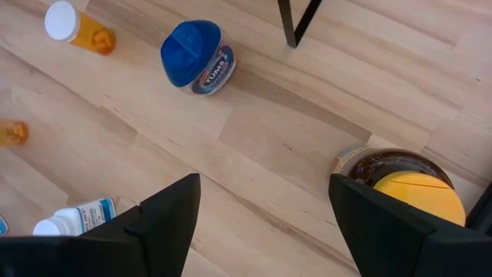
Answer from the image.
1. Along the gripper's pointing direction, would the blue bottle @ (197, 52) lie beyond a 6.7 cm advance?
yes
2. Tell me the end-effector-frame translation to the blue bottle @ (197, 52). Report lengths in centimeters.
left: 5.3 cm, then up: 5.0 cm, then forward: 14.2 cm
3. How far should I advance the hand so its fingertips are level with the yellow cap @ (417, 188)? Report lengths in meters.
0.028 m
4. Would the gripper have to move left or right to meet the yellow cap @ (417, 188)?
right
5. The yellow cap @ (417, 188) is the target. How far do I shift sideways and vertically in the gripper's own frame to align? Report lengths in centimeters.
right: 8.9 cm, then down: 2.1 cm
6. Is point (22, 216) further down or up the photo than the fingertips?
down
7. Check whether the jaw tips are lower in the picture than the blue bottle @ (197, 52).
yes
